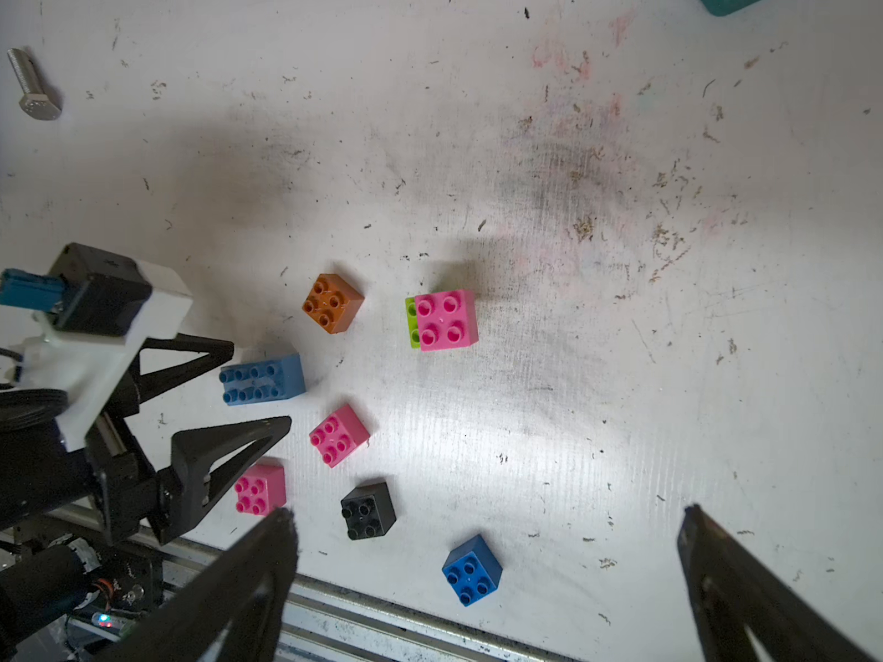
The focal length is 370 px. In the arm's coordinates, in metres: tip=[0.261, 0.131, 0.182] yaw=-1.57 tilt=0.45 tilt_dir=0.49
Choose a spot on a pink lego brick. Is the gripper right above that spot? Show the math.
Pink lego brick: at (446, 314)
Where the gripper would land: (545, 381)
Gap right in the picture ≈ -0.054 m
Gap up in the picture ≈ 0.047 m
Picture right, in the arm's axes = (cos(yaw), sin(yaw)) = (cos(-1.57), sin(-1.57)) = (0.001, -1.000)
Picture up, in the arm's axes = (-sin(yaw), cos(yaw)) = (1.000, 0.001)
Move = gap right × picture right + gap up × picture up = -0.054 × (0.001, -1.000) + 0.047 × (1.000, 0.001) = (0.047, 0.054) m
New position = tip + move = (0.261, 0.131) + (0.047, 0.054) = (0.308, 0.185) m
Distance to move = √(0.047² + 0.054²) = 0.072 m
Lined up (within 0.02 m)? 0.072 ≥ 0.02, so no
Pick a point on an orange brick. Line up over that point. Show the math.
Orange brick: at (331, 305)
Where the gripper would land: (545, 381)
Gap right in the picture ≈ -0.158 m
Gap up in the picture ≈ 0.049 m
Picture right, in the arm's axes = (cos(yaw), sin(yaw)) = (cos(-1.57), sin(-1.57)) = (0.001, -1.000)
Picture up, in the arm's axes = (-sin(yaw), cos(yaw)) = (1.000, 0.001)
Move = gap right × picture right + gap up × picture up = -0.158 × (0.001, -1.000) + 0.049 × (1.000, 0.001) = (0.049, 0.158) m
New position = tip + move = (0.261, 0.131) + (0.049, 0.158) = (0.310, 0.289) m
Distance to move = √(0.049² + 0.158²) = 0.165 m
Lined up before moving (within 0.02 m)? 0.165 ≥ 0.02, so no
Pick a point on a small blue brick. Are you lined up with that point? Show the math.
Small blue brick: at (272, 379)
Where the gripper would land: (545, 381)
Gap right in the picture ≈ -0.215 m
Gap up in the picture ≈ -0.007 m
Picture right, in the arm's axes = (cos(yaw), sin(yaw)) = (cos(-1.57), sin(-1.57)) = (0.001, -1.000)
Picture up, in the arm's axes = (-sin(yaw), cos(yaw)) = (1.000, 0.001)
Move = gap right × picture right + gap up × picture up = -0.215 × (0.001, -1.000) + (-0.007) × (1.000, 0.001) = (-0.007, 0.215) m
New position = tip + move = (0.261, 0.131) + (-0.007, 0.215) = (0.254, 0.346) m
Distance to move = √((-0.007)² + 0.215²) = 0.215 m
Lined up (within 0.02 m)? 0.215 ≥ 0.02, so no
